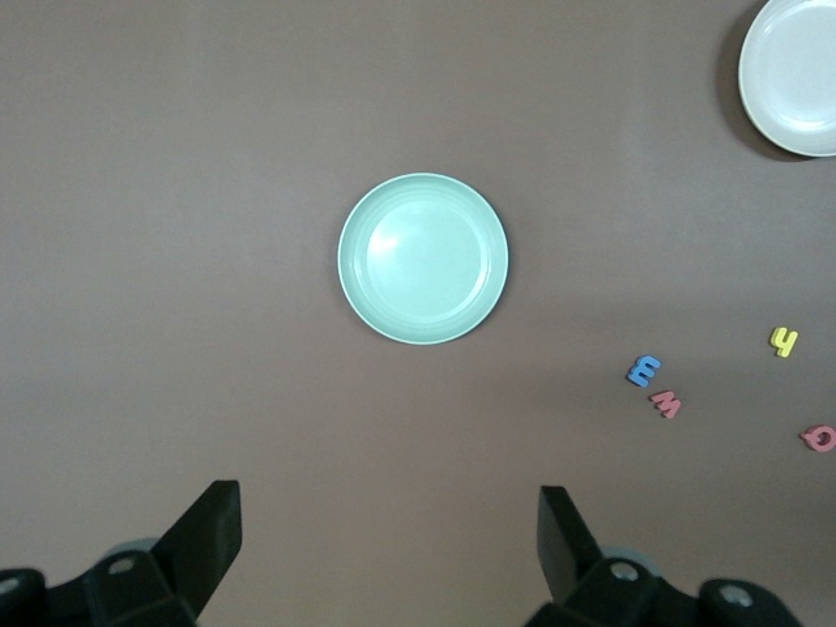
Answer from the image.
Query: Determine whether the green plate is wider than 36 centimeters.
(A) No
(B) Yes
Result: A
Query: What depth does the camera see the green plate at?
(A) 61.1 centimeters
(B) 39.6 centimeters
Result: A
